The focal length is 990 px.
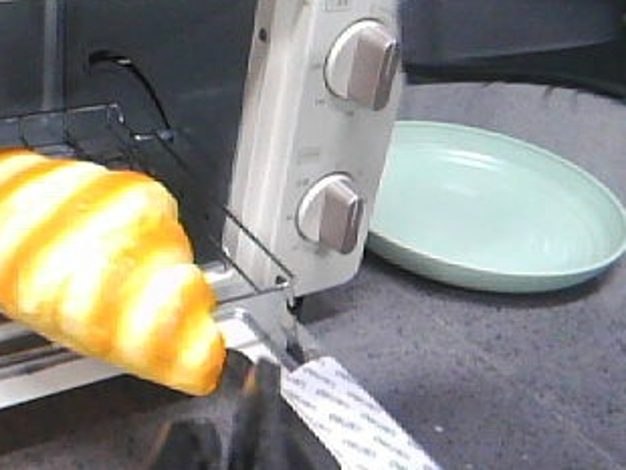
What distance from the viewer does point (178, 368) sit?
34.1 cm

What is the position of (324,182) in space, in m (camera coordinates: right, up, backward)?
(0.005, 0.024, -0.460)

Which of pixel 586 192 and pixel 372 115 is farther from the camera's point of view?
pixel 586 192

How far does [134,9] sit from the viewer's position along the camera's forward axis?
20.38 inches

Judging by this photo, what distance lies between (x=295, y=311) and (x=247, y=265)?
0.069 meters

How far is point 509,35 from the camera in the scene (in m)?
0.283

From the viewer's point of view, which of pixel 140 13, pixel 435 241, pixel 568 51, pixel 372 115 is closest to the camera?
pixel 568 51

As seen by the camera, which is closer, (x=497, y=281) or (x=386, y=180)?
(x=497, y=281)

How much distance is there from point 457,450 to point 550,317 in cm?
14.1

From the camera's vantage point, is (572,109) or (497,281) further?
(572,109)

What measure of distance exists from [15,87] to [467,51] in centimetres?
34.8

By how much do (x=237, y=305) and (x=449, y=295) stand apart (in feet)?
0.533

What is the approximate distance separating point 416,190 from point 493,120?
174 mm

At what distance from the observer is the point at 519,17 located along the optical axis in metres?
0.283

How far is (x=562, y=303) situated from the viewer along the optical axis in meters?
0.583

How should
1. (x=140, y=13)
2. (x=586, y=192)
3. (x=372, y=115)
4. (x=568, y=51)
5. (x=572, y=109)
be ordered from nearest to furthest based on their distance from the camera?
1. (x=568, y=51)
2. (x=372, y=115)
3. (x=140, y=13)
4. (x=586, y=192)
5. (x=572, y=109)

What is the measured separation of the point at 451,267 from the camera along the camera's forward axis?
559 mm

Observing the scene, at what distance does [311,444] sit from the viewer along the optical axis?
1.292ft

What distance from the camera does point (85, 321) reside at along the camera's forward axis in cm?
33.8

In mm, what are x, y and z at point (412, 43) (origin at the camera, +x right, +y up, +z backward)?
(29, 55, -292)

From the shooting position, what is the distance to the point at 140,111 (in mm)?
538

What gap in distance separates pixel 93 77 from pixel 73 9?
3.9 cm

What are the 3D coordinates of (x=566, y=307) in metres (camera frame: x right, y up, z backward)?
(0.145, -0.042, -0.580)
